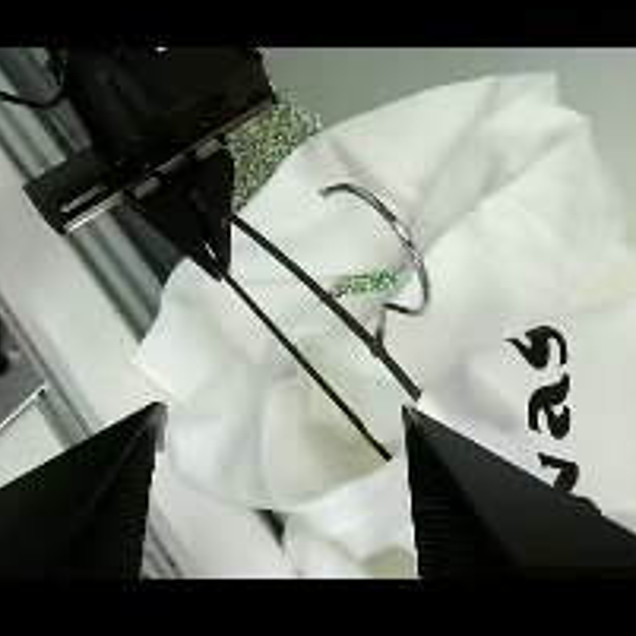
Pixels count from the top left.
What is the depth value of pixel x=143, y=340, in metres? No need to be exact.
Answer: 0.58m
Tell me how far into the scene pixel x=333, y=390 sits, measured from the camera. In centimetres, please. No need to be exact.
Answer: 50cm
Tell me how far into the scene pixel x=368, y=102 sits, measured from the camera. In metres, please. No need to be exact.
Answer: 0.56m
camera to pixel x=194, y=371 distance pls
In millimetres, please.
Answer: 559mm
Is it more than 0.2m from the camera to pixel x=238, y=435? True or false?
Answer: true
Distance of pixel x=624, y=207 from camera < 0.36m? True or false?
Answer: false
